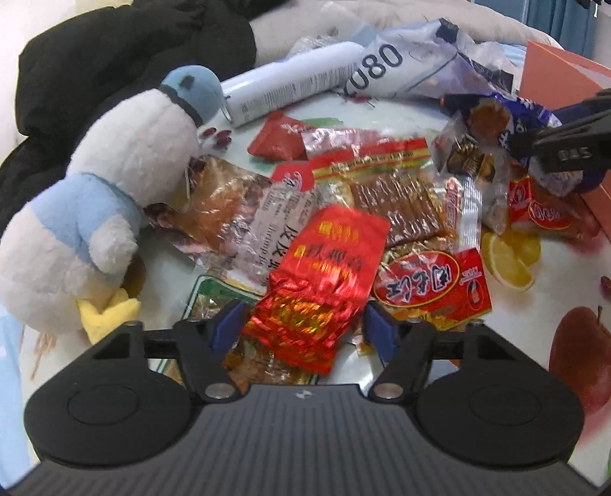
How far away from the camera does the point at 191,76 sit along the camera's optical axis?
0.659 feet

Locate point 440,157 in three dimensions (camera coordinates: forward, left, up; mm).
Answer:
(197, -104, 64)

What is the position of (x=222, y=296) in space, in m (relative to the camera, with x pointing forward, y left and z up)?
(0.172, 0.052, -0.035)

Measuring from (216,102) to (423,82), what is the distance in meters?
0.228

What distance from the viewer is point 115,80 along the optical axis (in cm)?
28.7

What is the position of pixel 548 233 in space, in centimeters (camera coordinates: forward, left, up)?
(17.6, -20.5, 0.6)

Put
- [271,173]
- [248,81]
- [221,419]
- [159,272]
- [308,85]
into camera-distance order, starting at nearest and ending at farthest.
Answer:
[221,419] < [159,272] < [271,173] < [248,81] < [308,85]

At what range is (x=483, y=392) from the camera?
0.052 meters

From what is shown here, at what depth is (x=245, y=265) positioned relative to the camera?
18.0 cm

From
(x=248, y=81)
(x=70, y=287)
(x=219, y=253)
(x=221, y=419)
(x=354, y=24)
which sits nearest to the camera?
(x=221, y=419)

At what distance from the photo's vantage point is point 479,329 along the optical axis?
86 millimetres

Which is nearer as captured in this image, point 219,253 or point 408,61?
point 219,253

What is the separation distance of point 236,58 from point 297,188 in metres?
0.293

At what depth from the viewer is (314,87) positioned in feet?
1.031

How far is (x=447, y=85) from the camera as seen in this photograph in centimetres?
26.3

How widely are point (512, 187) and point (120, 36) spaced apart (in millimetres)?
515

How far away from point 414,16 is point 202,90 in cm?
50.6

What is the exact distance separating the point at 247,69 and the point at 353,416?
1.428 feet

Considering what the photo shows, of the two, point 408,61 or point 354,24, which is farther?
point 354,24

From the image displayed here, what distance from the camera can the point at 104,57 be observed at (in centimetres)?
26.3

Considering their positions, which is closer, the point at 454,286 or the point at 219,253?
the point at 454,286

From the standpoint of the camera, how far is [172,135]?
0.615 feet

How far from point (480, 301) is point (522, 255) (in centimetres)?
6.6
